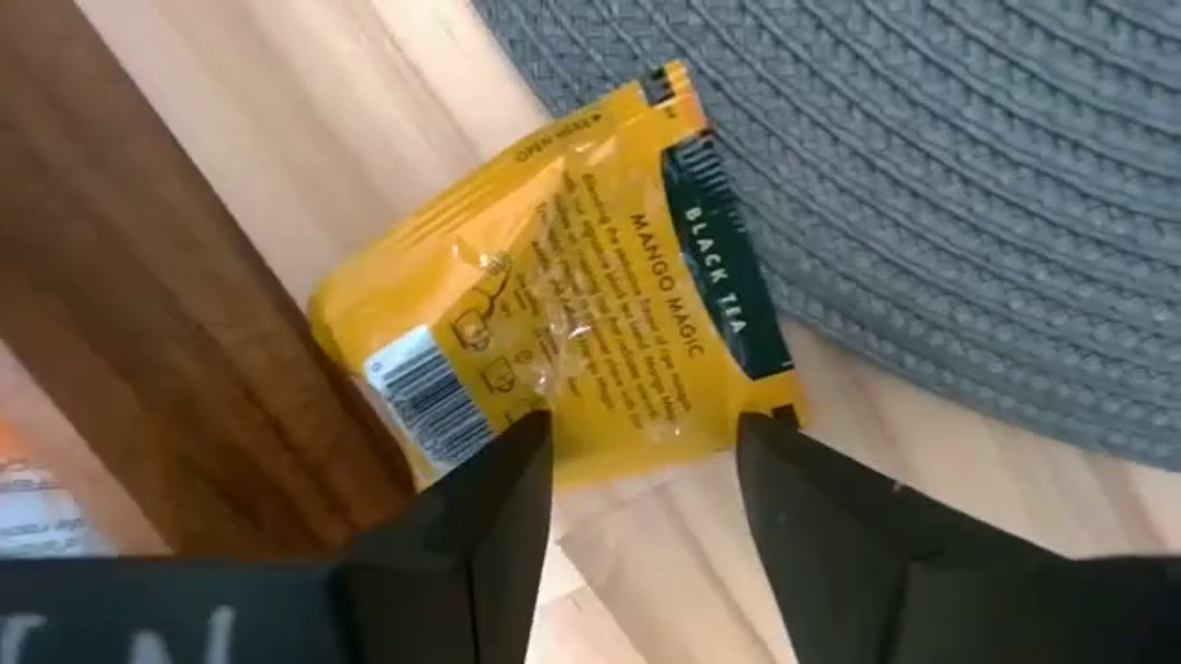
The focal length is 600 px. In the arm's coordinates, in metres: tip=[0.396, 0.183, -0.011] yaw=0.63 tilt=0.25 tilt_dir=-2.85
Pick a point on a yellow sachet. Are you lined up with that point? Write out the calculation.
Yellow sachet: at (560, 294)
Spot straight below the gripper: (650, 441)
Error right in the picture: about -0.014 m
Error up in the picture: about 0.029 m
Picture right, in the arm's axes = (cos(yaw), sin(yaw)) = (cos(0.63), sin(0.63)) = (0.808, 0.589)
Picture up, in the arm's axes = (-sin(yaw), cos(yaw)) = (-0.589, 0.808)
Move = error right * picture right + error up * picture up = -0.014 * (0.808, 0.589) + 0.029 * (-0.589, 0.808) = (-0.028, 0.015) m
Goal = tip + move = (0.396, 0.183) + (-0.028, 0.015) = (0.368, 0.198) m
Length of the move = sqrt((-0.028)^2 + 0.015^2) = 0.032 m
Lined up (within 0.02 m)? 0.032 >= 0.02, so no
